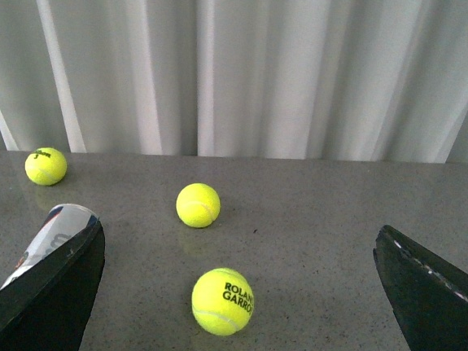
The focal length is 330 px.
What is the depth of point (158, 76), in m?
0.62
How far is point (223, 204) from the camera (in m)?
0.57
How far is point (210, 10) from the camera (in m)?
0.55
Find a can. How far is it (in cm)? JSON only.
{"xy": [69, 218], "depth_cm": 39.4}
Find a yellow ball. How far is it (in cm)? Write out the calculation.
Position in the image: (222, 300)
Endpoints: (207, 272), (236, 330)
Apparent size = √((236 - 207)² + (330 - 272)²) = 65 px
Real size ≈ 6.4 cm
Distance = focal length · real size / apparent size = 330 · 6.4 / 65 = 32.5 cm
